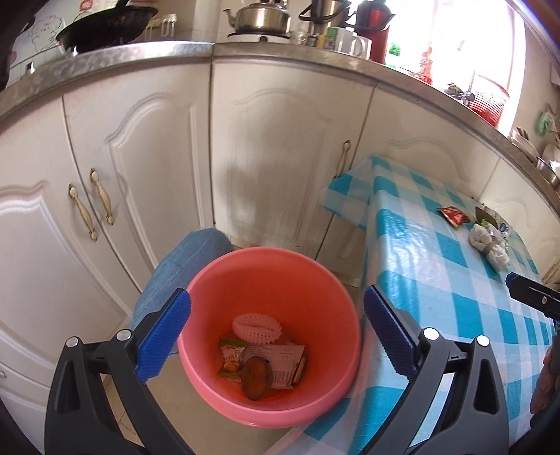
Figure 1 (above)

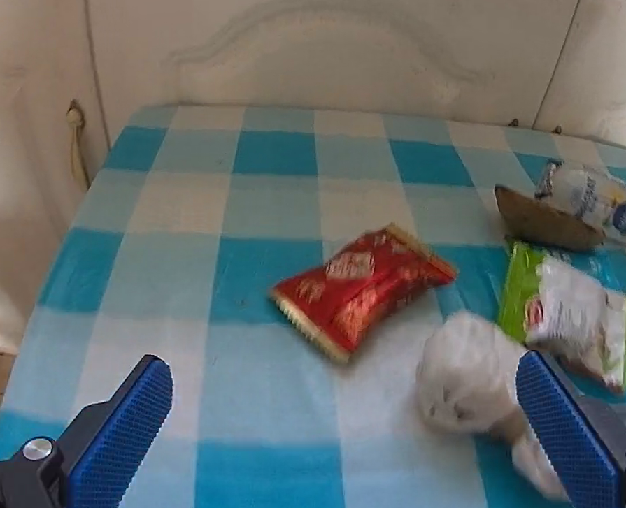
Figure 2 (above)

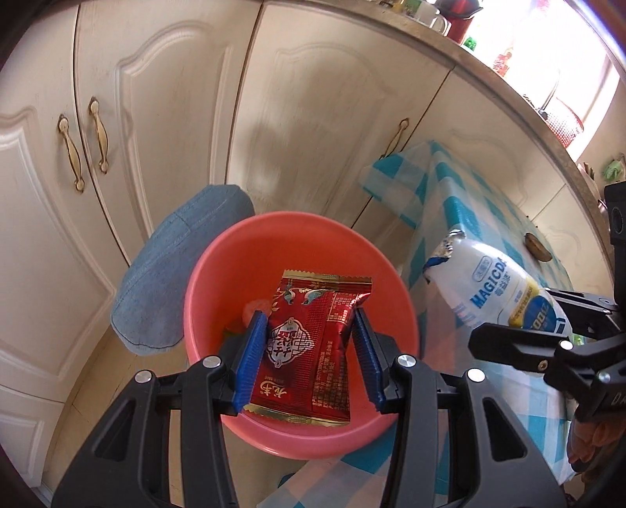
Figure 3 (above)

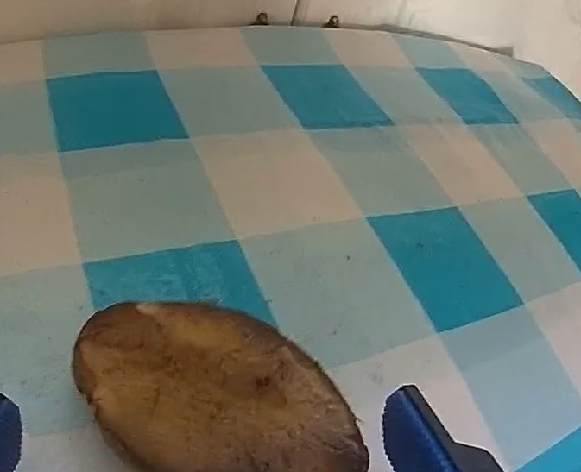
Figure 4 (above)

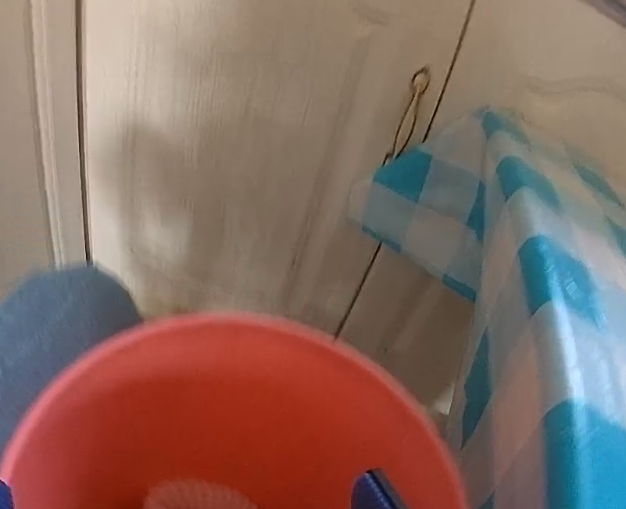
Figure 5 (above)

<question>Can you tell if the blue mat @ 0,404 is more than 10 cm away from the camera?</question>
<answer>yep</answer>
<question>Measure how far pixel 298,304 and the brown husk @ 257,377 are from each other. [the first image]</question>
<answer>16.0 cm</answer>
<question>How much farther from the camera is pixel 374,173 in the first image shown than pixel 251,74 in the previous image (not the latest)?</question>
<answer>10.8 cm</answer>
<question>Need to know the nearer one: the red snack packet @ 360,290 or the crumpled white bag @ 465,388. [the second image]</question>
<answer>the crumpled white bag</answer>
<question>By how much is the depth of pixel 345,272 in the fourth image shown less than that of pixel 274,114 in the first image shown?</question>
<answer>30.4 cm</answer>
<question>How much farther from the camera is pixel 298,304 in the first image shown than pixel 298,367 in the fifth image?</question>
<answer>8.8 cm</answer>
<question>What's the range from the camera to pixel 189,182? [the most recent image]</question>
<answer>61.5 cm</answer>
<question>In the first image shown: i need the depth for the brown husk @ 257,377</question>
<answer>31.7 cm</answer>
